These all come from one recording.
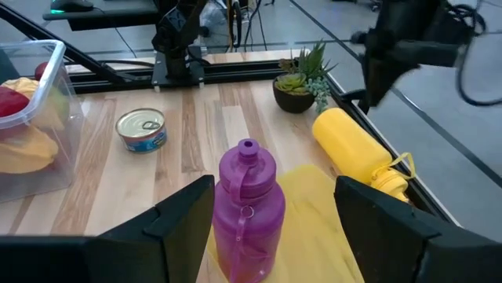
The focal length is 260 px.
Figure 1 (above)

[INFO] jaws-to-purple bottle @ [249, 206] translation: 12 mm left / 68 mm down / 85 mm forward
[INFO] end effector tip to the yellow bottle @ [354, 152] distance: 334 mm
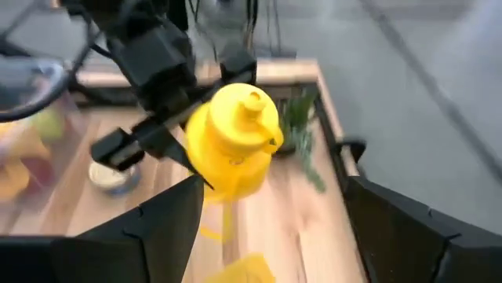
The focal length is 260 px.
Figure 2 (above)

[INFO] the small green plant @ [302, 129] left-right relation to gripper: right
